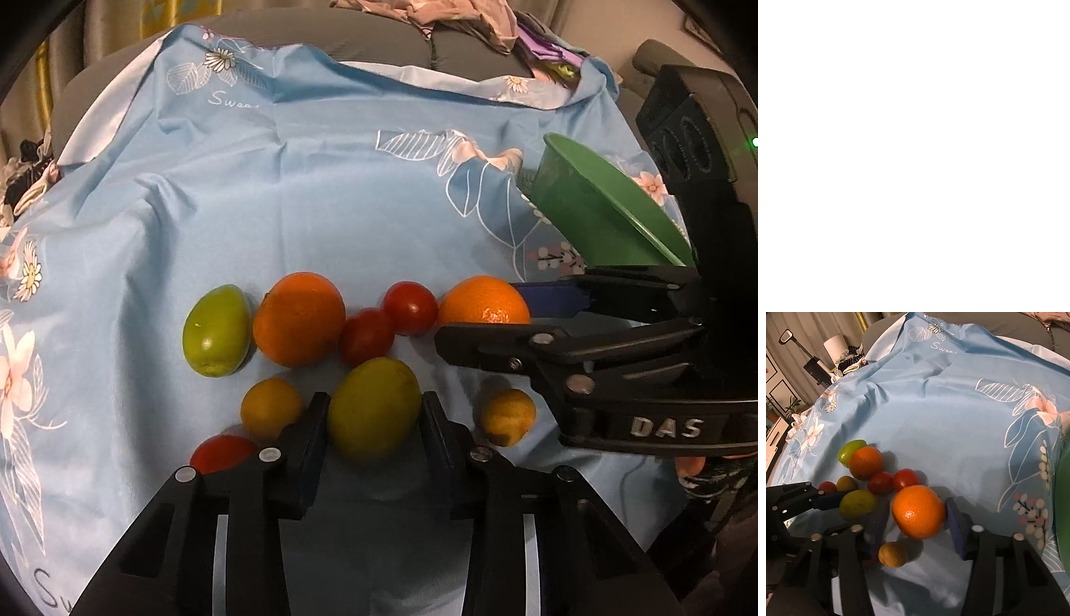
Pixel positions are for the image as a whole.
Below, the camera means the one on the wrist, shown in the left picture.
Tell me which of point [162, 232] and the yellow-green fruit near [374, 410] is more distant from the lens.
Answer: point [162, 232]
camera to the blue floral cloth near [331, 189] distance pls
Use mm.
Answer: 211 millimeters
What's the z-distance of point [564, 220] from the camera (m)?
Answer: 0.180 meters
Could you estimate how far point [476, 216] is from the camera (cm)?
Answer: 21.8 centimeters
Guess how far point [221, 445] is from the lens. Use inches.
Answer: 3.5 inches
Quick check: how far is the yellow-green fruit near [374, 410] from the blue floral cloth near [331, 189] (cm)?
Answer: 18.0 centimeters
